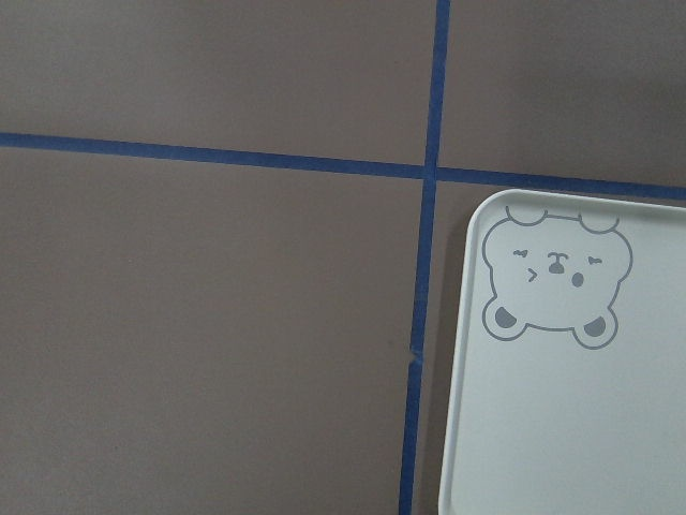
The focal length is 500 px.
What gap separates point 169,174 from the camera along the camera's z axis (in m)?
0.36

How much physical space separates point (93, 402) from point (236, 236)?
16.0 cm

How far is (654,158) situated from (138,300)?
394mm

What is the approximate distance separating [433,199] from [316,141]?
0.313 ft

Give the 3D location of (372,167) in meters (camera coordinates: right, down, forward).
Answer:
(0.021, -0.068, 0.365)

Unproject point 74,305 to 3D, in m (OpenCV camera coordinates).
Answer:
(-0.195, 0.033, 0.362)

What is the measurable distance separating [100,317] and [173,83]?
17.8 cm

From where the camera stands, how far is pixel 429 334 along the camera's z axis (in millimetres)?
368

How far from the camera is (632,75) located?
0.37 m

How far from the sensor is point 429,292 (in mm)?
367

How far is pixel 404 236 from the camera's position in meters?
0.37

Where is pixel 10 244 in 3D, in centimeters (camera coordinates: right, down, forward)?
(-24.2, -1.2, 36.0)

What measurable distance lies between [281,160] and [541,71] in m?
0.20

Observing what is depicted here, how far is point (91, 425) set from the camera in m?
0.36

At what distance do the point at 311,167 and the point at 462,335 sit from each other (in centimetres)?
16.5

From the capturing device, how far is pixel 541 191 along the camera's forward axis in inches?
14.18

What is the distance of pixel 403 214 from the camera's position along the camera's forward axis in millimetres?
366

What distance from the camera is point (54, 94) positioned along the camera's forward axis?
1.177 feet
